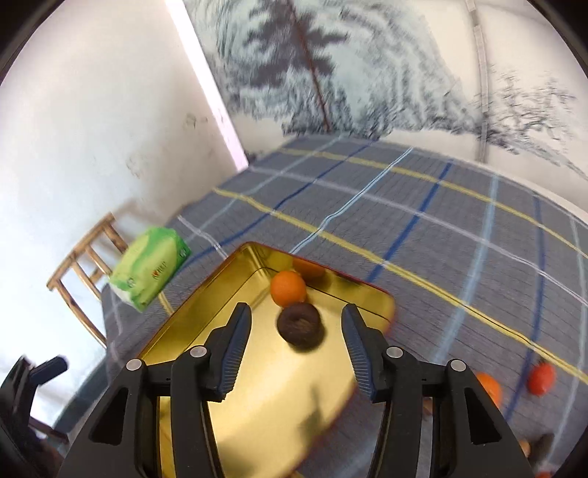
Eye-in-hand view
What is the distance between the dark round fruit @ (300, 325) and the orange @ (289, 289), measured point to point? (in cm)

3.9

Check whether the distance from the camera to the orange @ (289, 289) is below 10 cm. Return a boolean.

False

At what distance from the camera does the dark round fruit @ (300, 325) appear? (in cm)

18.9

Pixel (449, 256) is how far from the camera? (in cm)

22.3

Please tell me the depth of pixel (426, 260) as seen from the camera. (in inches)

9.0

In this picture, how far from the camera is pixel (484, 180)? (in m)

0.300

